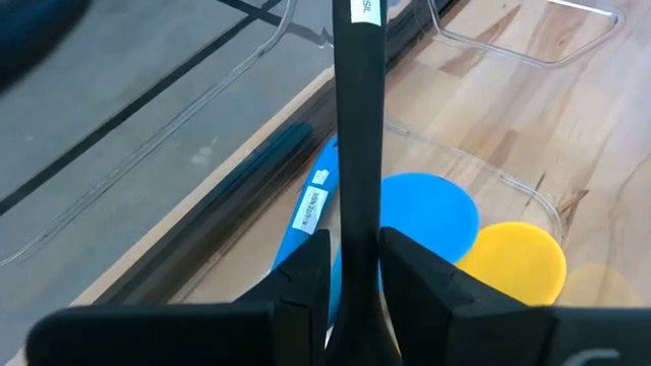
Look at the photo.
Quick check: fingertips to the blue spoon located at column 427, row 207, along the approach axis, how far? 0.050 metres
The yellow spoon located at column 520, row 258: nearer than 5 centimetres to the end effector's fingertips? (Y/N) N
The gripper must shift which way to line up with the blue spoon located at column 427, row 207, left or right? Right
